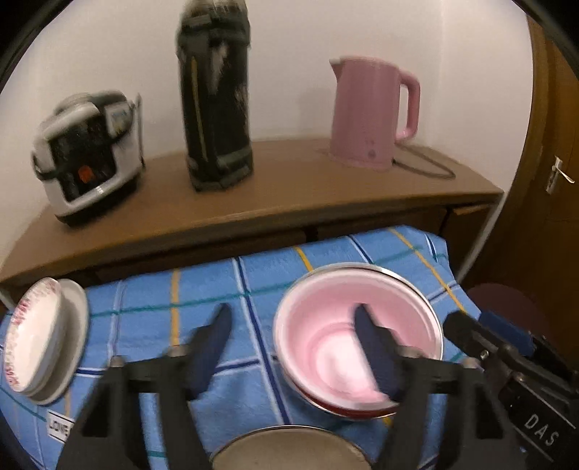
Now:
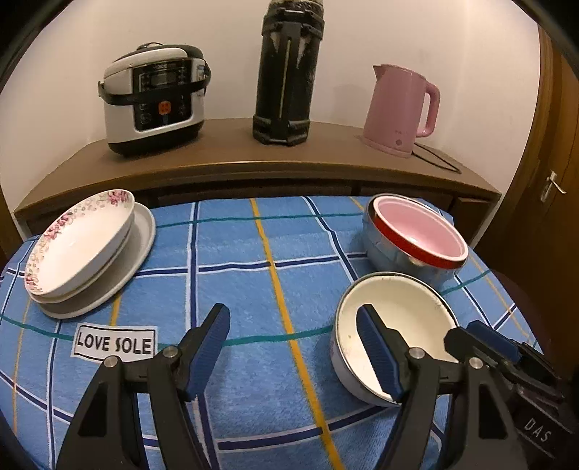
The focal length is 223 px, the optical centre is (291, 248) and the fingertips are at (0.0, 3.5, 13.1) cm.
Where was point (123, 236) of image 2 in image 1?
[59, 333]
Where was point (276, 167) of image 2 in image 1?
[195, 232]
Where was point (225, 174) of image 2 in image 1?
[146, 247]
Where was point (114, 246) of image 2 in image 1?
[54, 343]
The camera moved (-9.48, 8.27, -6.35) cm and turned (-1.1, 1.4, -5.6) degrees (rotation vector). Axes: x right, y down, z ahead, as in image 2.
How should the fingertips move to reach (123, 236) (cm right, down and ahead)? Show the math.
Same point in image 1: (59, 333)
Lens distortion: too large to triangulate
Depth ≈ 16.9 cm
Right of the camera ≈ -16.1 cm
Down from the camera ≈ -1.1 cm
Offset = (right, down, depth) - fingertips = (-16.1, -1.1, 16.9) - (0.0, 3.5, 13.1) = (-16.1, -4.6, 3.8) cm
Is that point where the fingertips would close? no
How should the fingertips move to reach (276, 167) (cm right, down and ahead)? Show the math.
Same point in image 1: (195, 232)
Lens distortion: small
With the camera's turn undone = (195, 232) rotated by (1.1, -1.4, 5.6) degrees = (191, 218)
Shift in x = 191 - 276 = -85 px
Pixels from centre = 191 - 291 = -100 px
Depth = (focal length × move right - pixels from centre × move ahead) / shift = (223 × (-9.48) - (-100) × (-6.35)) / (-85) = (-2114.04 - 635) / (-85) = -2749.04 / (-85) = 32.3 cm
Right of the camera ≈ -2.4 cm
Down from the camera ≈ -12.4 cm
Offset = (right, down, depth) - fingertips = (-2.4, -12.4, 32.3) - (0.0, 3.5, 13.1) = (-2.4, -15.9, 19.2) cm
Is that point where the fingertips would close? no
